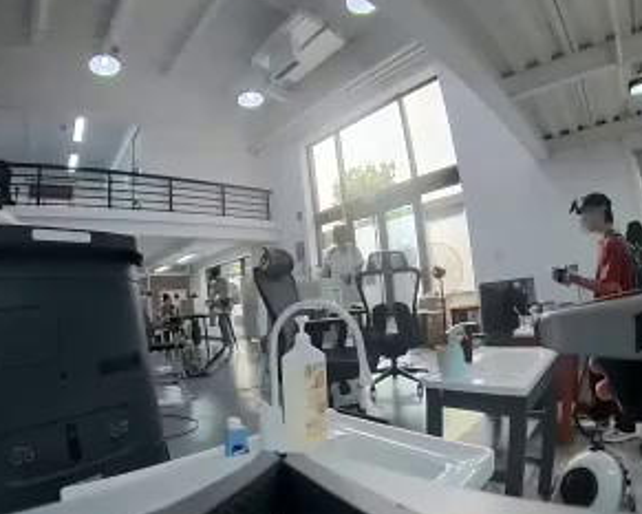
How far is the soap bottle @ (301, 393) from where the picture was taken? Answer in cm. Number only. 73
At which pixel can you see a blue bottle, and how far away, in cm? (237, 440), 61 cm
